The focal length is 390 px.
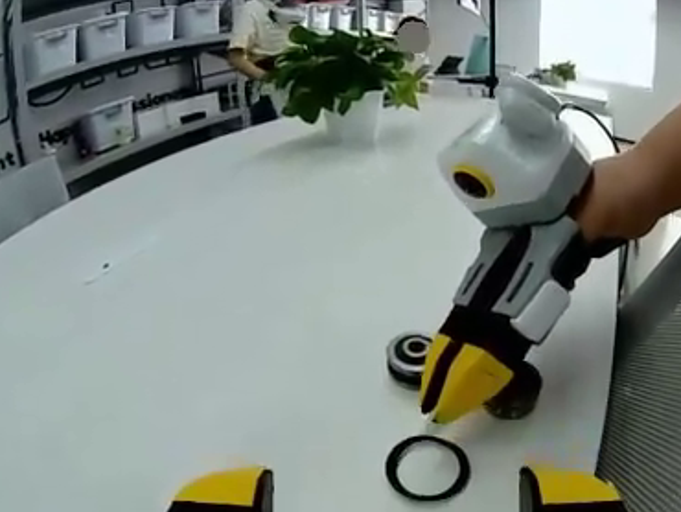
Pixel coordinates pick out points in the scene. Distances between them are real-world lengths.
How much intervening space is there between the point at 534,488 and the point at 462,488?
12.3 cm

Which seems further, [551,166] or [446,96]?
[446,96]

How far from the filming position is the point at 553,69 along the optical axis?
3.242 meters

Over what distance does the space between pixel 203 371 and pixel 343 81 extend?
28.30 inches

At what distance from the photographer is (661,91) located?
3362mm

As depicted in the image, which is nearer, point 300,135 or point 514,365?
point 514,365

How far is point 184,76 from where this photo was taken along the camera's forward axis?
8.469ft

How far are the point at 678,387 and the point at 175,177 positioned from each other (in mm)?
978

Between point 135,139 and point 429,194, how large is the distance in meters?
2.215

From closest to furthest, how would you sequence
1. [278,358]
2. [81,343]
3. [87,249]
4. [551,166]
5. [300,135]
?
[551,166] < [278,358] < [81,343] < [87,249] < [300,135]

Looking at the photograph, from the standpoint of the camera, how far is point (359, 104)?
2.835 ft

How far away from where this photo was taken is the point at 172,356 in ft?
1.034

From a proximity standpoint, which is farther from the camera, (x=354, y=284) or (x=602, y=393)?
(x=354, y=284)

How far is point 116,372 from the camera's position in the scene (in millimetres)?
303

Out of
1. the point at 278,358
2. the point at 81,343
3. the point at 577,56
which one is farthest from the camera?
the point at 577,56

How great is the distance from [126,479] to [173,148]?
2.696 metres

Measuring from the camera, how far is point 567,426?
20.1 centimetres

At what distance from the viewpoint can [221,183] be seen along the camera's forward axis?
0.754 m

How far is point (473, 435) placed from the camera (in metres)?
0.212

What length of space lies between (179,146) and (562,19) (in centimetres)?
466.6

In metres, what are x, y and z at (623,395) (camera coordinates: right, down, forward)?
(0.215, 0.106, 0.228)

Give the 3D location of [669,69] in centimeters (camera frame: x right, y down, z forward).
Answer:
(392.5, -256.4, 318.8)

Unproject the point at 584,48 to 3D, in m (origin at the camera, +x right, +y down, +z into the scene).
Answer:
(2.921, -2.781, 3.759)
